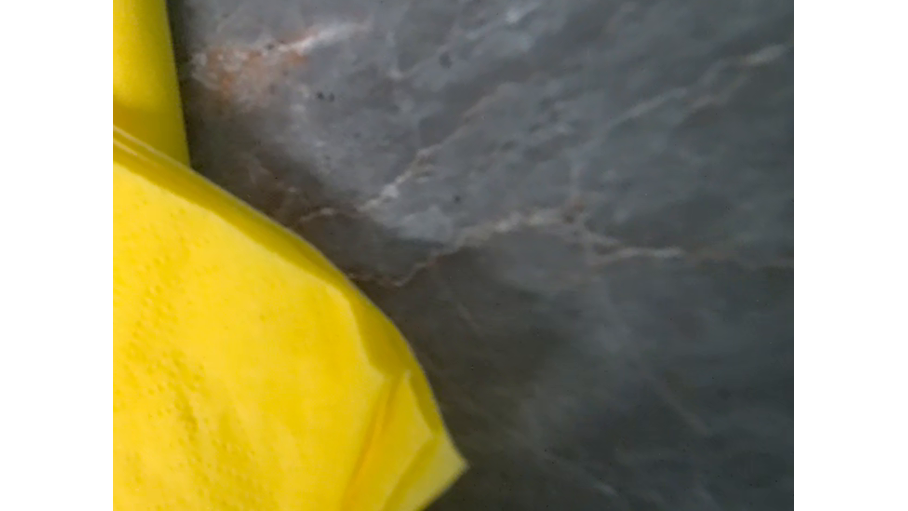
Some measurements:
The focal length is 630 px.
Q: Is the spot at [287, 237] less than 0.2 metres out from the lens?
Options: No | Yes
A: Yes
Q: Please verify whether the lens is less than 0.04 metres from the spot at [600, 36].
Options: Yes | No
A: No
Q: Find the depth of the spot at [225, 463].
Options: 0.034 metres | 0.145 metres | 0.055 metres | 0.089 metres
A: 0.089 metres
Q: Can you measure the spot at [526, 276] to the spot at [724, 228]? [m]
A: 0.020 metres
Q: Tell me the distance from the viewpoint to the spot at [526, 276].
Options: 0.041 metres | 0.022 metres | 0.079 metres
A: 0.079 metres
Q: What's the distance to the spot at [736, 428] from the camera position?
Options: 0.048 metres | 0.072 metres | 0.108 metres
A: 0.072 metres
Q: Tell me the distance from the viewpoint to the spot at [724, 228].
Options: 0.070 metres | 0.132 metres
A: 0.070 metres
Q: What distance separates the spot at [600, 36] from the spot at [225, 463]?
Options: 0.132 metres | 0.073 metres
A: 0.073 metres
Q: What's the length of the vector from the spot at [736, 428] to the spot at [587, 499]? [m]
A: 0.017 metres
